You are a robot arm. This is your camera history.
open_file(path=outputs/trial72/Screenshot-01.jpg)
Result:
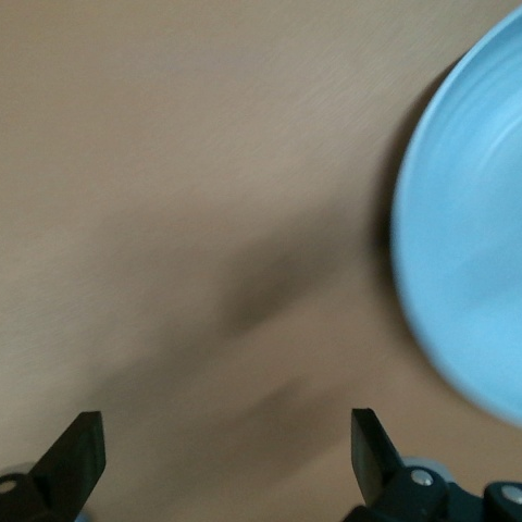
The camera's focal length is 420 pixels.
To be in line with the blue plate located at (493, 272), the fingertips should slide 124mm right.
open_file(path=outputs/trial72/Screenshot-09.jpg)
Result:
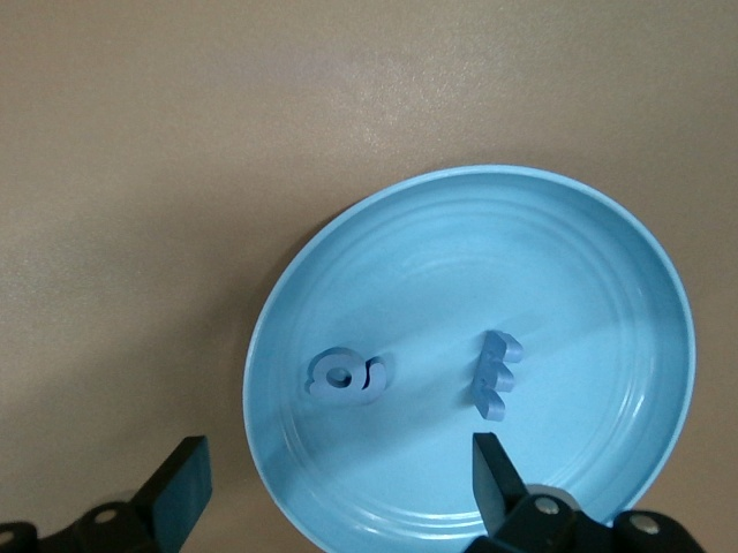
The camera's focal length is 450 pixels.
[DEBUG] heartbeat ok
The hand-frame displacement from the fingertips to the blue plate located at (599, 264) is 113mm right, 62mm up and 39mm forward.
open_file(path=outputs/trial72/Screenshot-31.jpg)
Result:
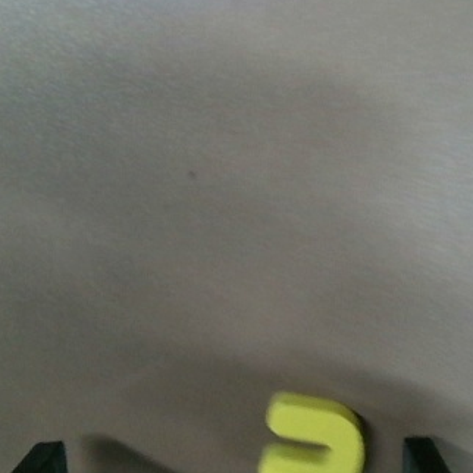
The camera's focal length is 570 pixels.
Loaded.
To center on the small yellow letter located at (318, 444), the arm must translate right.
